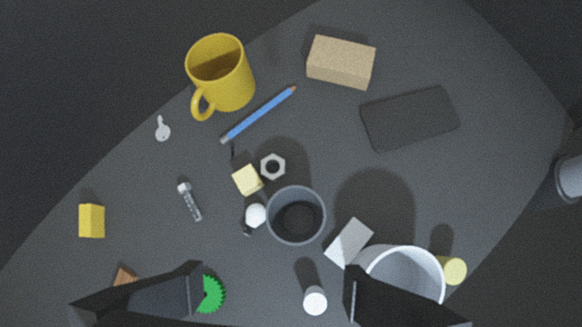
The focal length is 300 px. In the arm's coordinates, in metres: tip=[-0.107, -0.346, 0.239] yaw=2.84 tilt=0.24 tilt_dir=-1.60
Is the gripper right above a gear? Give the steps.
Gear: at (214, 294)
Where the gripper would land: (294, 256)
Gap right in the image ≈ -0.106 m
Gap up in the image ≈ -0.056 m
Image right, in the arm's axes = (cos(yaw), sin(yaw)) = (cos(2.84), sin(2.84)) = (-0.955, 0.297)
Image up, in the arm's axes = (-sin(yaw), cos(yaw)) = (-0.297, -0.955)
Move = gap right × image right + gap up × image up = -0.106 × (-0.955, 0.297) + (-0.056) × (-0.297, -0.955) = (0.118, 0.022) m
Target = tip + move = (-0.107, -0.346) + (0.118, 0.022) = (0.011, -0.324) m
Length of the move = √(0.118² + 0.022²) = 0.120 m
Lined up (within 0.02 m)? 0.120 ≥ 0.02, so no
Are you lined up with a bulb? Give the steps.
Bulb: at (254, 218)
Where the gripper would land: (294, 256)
Gap right in the image ≈ -0.052 m
Gap up in the image ≈ 0.050 m
Image right, in the arm's axes = (cos(yaw), sin(yaw)) = (cos(2.84), sin(2.84)) = (-0.955, 0.297)
Image up, in the arm's axes = (-sin(yaw), cos(yaw)) = (-0.297, -0.955)
Move = gap right × image right + gap up × image up = -0.052 × (-0.955, 0.297) + 0.050 × (-0.297, -0.955) = (0.035, -0.063) m
Target = tip + move = (-0.107, -0.346) + (0.035, -0.063) = (-0.072, -0.409) m
Length of the move = √(0.035² + (-0.063)²) = 0.072 m
Lined up (within 0.02 m)? 0.072 ≥ 0.02, so no
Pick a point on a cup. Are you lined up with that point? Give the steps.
Cup: at (296, 215)
Where the gripper would land: (294, 256)
Gap right in the image ≈ 0.000 m
Gap up in the image ≈ 0.057 m
Image right, in the arm's axes = (cos(yaw), sin(yaw)) = (cos(2.84), sin(2.84)) = (-0.955, 0.297)
Image up, in the arm's axes = (-sin(yaw), cos(yaw)) = (-0.297, -0.955)
Move = gap right × image right + gap up × image up = 0.000 × (-0.955, 0.297) + 0.057 × (-0.297, -0.955) = (-0.017, -0.054) m
Target = tip + move = (-0.107, -0.346) + (-0.017, -0.054) = (-0.124, -0.400) m
Length of the move = √((-0.017)² + (-0.054)²) = 0.057 m
Lined up (within 0.02 m)? 0.057 ≥ 0.02, so no
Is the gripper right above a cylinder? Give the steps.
Cylinder: at (315, 300)
Where the gripper would land: (294, 256)
Gap right in the image ≈ 0.026 m
Gap up in the image ≈ -0.047 m
Image right, in the arm's axes = (cos(yaw), sin(yaw)) = (cos(2.84), sin(2.84)) = (-0.955, 0.297)
Image up, in the arm's axes = (-sin(yaw), cos(yaw)) = (-0.297, -0.955)
Move = gap right × image right + gap up × image up = 0.026 × (-0.955, 0.297) + (-0.047) × (-0.297, -0.955) = (-0.011, 0.053) m
Target = tip + move = (-0.107, -0.346) + (-0.011, 0.053) = (-0.118, -0.293) m
Length of the move = √((-0.011)² + 0.053²) = 0.054 m
Lined up (within 0.02 m)? 0.054 ≥ 0.02, so no
